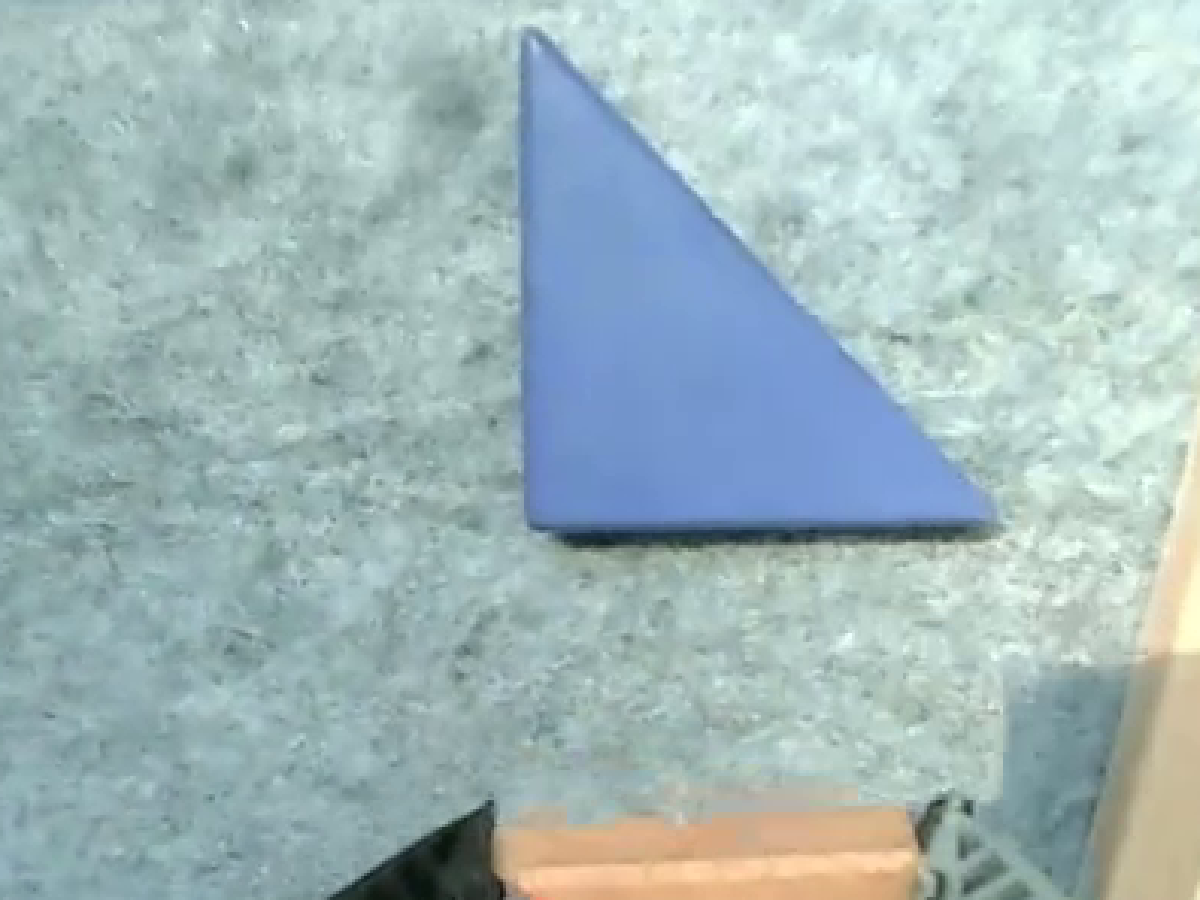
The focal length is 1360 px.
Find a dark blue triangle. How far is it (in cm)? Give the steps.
Position in the image: (689, 356)
Edges: (524, 505), (766, 271)
Apparent span = √((766 - 524)² + (505 - 271)²) = 337 px
Real span ≈ 3.2 cm
Depth = focal length · real span / apparent span = 1360 · 3.2 / 337 = 12.9 cm
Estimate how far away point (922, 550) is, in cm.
14.8
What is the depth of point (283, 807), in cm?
15.9
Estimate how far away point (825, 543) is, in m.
0.148
